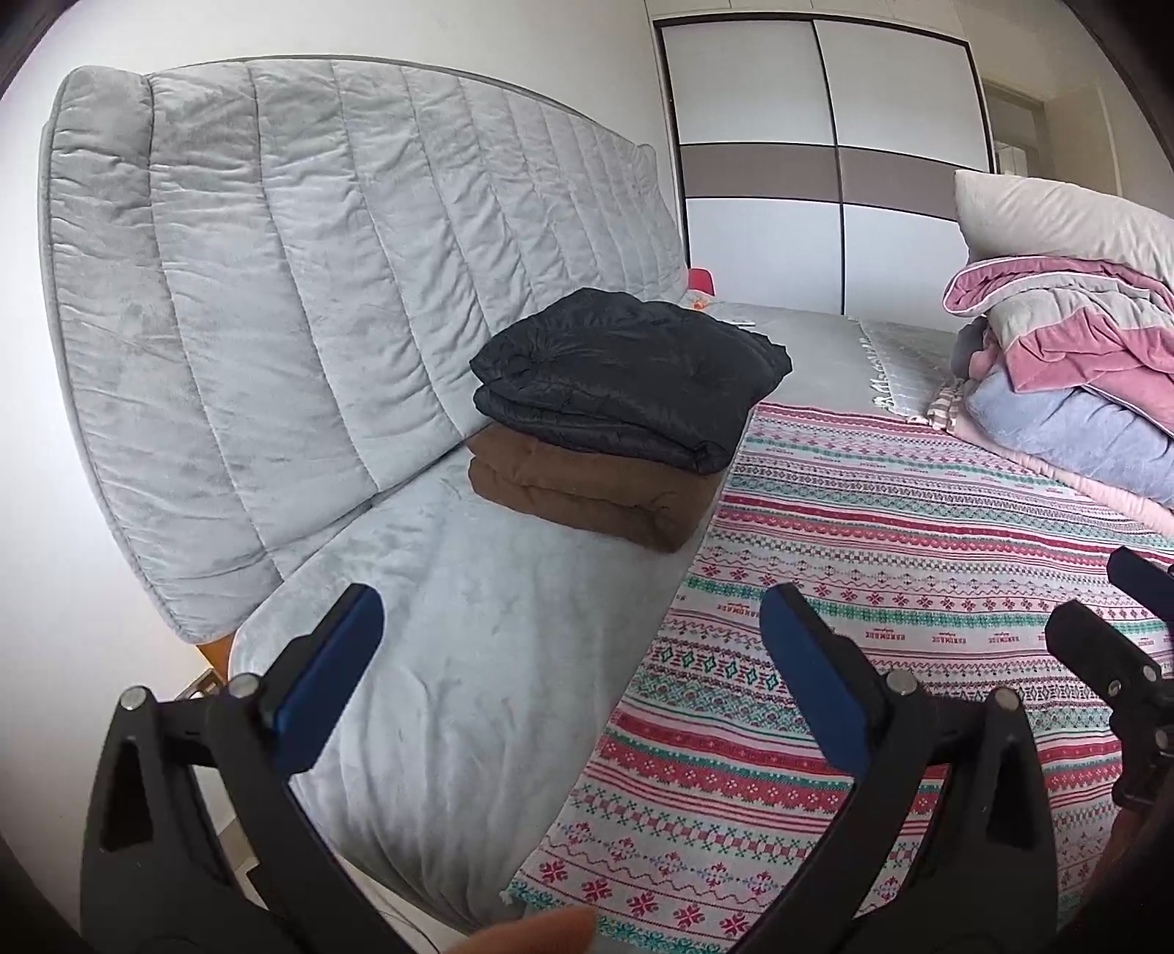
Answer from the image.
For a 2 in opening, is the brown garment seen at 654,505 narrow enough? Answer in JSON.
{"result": false}

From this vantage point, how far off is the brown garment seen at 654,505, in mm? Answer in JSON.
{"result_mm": 425}

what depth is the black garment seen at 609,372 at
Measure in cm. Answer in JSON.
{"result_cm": 44.7}

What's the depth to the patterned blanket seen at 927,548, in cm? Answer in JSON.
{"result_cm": 38.8}

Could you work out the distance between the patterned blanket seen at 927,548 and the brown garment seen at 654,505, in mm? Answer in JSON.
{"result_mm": 330}

